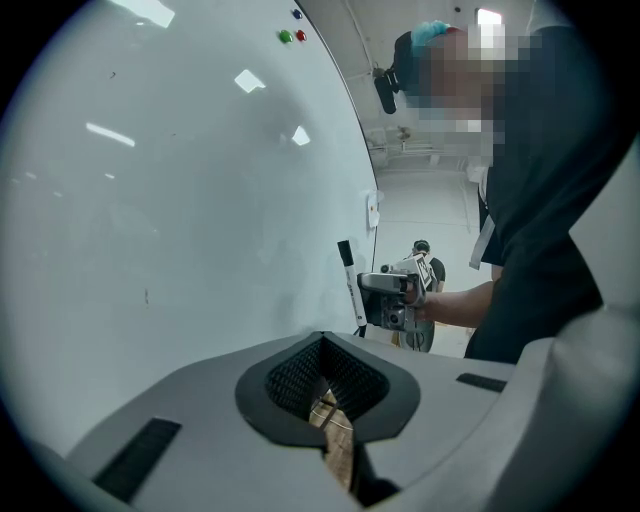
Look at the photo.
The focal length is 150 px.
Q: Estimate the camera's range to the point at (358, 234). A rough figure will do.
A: approximately 56 cm
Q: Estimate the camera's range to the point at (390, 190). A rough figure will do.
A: approximately 242 cm
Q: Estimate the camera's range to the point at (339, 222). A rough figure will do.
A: approximately 37 cm
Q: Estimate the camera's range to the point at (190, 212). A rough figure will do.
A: approximately 9 cm
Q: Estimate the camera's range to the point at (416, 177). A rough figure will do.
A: approximately 225 cm
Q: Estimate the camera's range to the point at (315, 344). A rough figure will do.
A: approximately 10 cm
